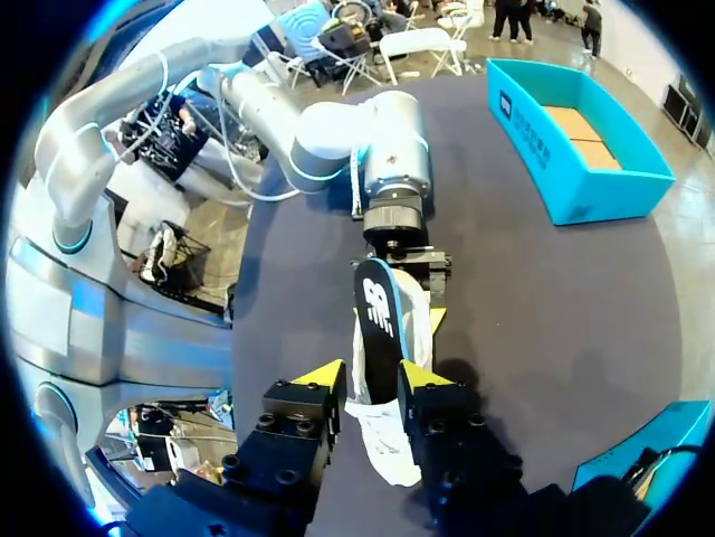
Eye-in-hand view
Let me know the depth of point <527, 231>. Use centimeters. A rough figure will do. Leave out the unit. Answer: 32
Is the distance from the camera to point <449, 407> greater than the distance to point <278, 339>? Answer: no
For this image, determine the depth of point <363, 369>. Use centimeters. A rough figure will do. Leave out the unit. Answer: 26
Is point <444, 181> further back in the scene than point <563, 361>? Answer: yes
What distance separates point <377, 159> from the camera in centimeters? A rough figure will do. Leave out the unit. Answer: 30
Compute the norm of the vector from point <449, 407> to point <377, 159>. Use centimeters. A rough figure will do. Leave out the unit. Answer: 31
